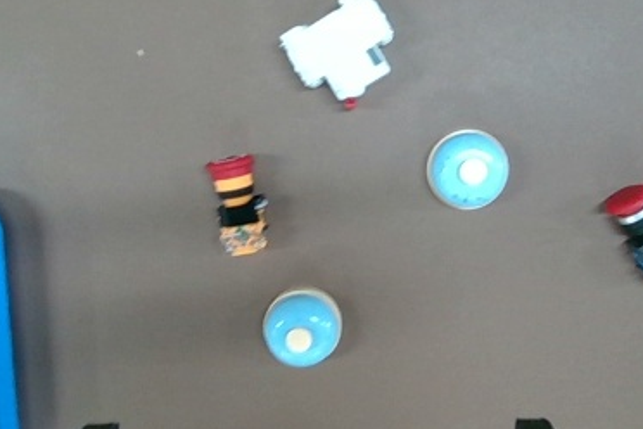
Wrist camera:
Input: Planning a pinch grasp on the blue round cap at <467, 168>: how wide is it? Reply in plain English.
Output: That'd be about 6.3cm.
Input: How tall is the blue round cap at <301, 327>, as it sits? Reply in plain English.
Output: Its top is 3.8cm up.
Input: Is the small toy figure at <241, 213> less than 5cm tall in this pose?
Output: yes
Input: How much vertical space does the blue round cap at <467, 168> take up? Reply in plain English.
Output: Its top is 3.2cm up.
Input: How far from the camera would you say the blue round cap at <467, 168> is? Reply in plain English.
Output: Depth: 51.4cm.
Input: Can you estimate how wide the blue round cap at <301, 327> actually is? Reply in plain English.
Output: 6.1cm
